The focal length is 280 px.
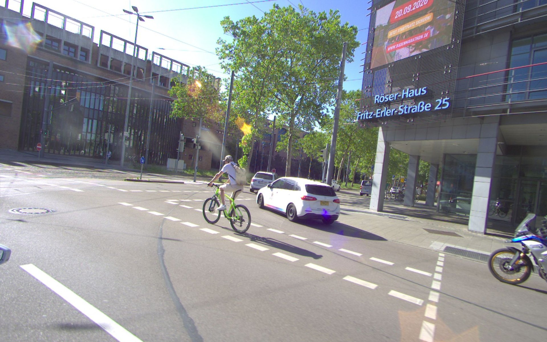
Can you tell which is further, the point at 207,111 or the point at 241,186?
the point at 207,111

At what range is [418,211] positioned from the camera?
18031mm

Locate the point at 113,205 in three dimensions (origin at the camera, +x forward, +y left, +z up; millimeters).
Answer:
(8214, 4710, -769)

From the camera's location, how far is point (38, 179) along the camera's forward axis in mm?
12397

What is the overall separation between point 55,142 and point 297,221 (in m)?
45.1

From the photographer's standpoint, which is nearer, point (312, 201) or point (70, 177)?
point (312, 201)

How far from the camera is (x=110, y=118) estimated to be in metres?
44.4

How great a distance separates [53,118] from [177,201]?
42.1m

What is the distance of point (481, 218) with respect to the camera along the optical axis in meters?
11.7

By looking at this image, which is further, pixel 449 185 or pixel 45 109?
pixel 45 109

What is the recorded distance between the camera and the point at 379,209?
16174 millimetres

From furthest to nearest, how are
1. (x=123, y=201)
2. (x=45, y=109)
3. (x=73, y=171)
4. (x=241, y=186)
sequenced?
1. (x=45, y=109)
2. (x=73, y=171)
3. (x=123, y=201)
4. (x=241, y=186)

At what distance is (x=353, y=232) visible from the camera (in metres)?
9.86

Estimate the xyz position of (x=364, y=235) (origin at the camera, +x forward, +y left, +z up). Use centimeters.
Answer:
(958, -307, -187)

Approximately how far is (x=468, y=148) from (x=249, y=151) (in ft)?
57.3

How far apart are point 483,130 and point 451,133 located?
1293 mm

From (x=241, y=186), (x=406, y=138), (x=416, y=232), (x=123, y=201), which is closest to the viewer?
(x=241, y=186)

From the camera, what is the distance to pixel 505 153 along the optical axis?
15.2 meters

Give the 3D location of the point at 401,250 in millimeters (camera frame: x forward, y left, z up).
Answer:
(7726, -3488, -1901)

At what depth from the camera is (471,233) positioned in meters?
11.6

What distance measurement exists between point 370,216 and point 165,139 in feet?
154

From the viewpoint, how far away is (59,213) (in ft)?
21.2

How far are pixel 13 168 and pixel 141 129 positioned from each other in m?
33.9
